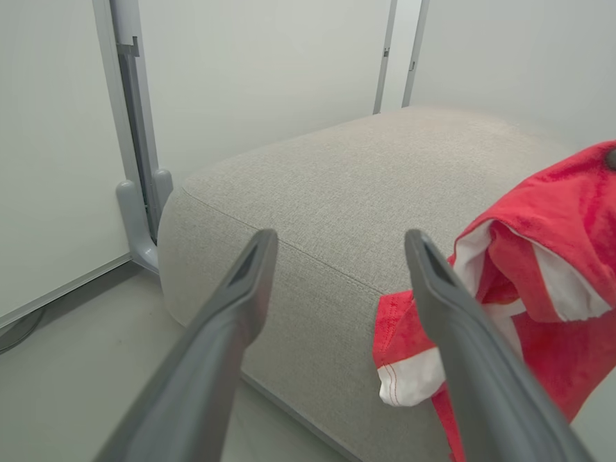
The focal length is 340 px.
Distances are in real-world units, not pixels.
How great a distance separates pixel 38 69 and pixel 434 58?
1.271 meters

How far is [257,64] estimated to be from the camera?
86.9cm

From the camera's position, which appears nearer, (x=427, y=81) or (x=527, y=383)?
(x=527, y=383)

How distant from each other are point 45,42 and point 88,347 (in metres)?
0.516

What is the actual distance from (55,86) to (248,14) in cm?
44.0

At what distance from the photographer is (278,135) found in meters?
1.046

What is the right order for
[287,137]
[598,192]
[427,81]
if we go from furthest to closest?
[427,81] → [287,137] → [598,192]

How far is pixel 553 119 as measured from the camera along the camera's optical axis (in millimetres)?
1099

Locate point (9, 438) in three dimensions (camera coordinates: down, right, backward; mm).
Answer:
(303, -434, -534)

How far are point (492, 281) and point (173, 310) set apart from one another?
20.19 inches

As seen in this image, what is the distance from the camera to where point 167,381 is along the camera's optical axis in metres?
0.066

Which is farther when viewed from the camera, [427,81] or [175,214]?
[427,81]

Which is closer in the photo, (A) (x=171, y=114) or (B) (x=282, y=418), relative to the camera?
(B) (x=282, y=418)

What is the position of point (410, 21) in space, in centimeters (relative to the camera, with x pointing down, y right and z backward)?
(-84.6, 41.1, -127.7)

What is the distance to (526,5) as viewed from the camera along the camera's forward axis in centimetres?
100.8

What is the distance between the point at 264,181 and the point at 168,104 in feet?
1.287

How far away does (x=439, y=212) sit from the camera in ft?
1.324

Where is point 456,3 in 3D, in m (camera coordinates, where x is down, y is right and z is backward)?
(-0.848, 0.548, -1.147)

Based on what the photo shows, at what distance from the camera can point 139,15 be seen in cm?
61.1

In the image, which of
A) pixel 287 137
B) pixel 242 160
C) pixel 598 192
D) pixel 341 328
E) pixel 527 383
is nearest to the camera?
pixel 527 383

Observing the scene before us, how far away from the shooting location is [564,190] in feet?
0.500

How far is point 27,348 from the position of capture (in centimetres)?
66.6

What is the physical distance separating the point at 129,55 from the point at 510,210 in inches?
27.76
